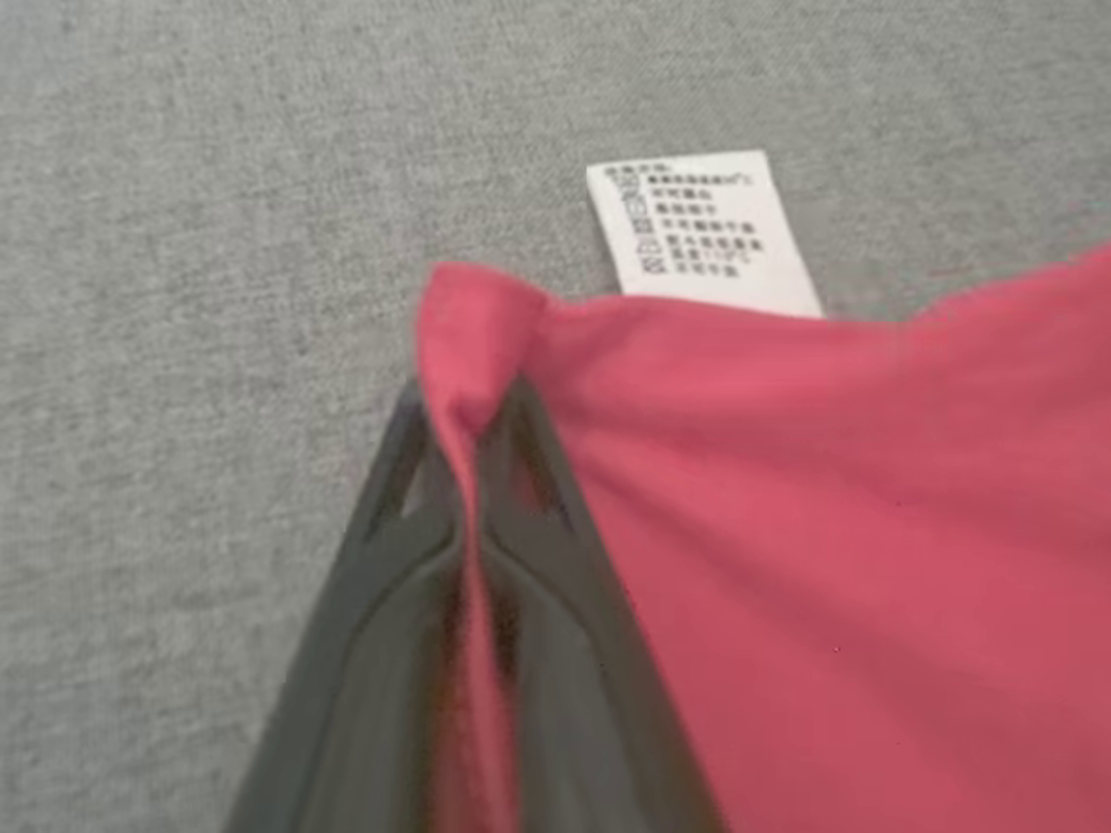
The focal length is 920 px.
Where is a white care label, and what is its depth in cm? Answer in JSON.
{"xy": [696, 226], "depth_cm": 12.1}
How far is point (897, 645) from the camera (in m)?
0.091
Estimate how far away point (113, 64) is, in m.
0.140
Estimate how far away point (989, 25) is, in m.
0.146
